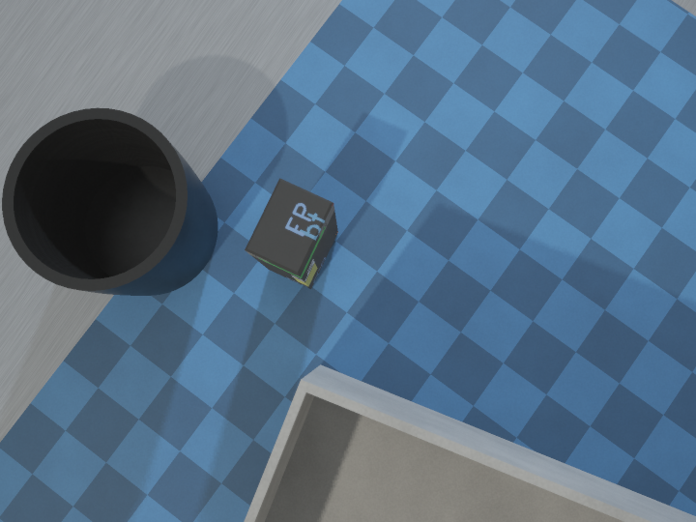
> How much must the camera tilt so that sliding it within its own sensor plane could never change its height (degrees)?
7
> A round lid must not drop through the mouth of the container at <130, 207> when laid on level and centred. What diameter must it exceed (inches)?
2.2
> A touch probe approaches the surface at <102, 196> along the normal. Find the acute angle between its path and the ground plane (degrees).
89
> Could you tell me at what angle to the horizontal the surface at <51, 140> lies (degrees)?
89
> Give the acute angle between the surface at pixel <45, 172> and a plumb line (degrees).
1
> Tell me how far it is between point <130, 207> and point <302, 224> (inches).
3.9
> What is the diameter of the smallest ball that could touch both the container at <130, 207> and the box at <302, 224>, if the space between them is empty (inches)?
0.9
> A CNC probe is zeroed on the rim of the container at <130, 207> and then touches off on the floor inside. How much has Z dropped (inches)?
2.3
